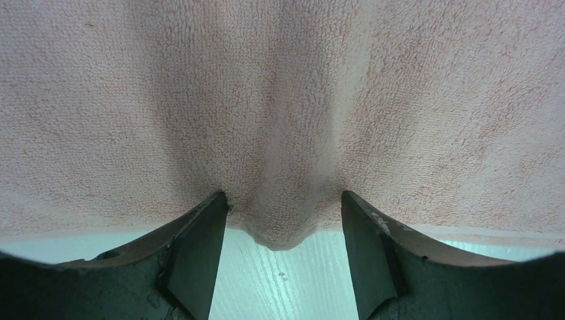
pixel x=290, y=140 depth from viewpoint: 125 millimeters
pixel x=371, y=259 z-depth: 96 millimeters
pixel x=335, y=145 camera distance: 131 millimeters
measured depth of pixel x=140, y=265: 61 millimeters
pixel x=222, y=287 distance from lens: 179 millimeters
pixel x=248, y=122 distance to camera: 124 millimeters
